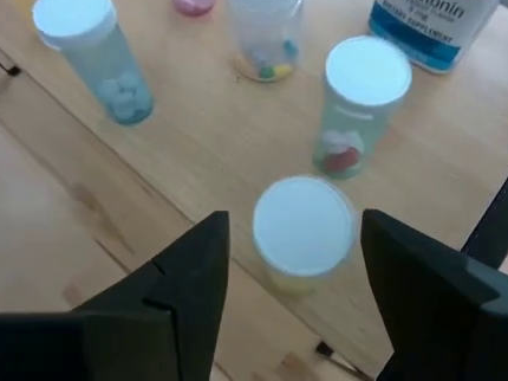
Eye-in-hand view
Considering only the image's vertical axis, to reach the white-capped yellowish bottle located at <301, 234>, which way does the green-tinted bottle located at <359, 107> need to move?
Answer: down
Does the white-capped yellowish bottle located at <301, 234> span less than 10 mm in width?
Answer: no
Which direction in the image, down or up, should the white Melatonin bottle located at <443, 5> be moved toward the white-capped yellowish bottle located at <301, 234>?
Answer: down
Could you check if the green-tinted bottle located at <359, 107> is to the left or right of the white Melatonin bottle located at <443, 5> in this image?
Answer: left
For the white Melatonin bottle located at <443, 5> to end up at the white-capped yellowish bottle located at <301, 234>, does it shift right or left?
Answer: left
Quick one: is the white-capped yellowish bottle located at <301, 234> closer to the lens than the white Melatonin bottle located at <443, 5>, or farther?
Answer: closer
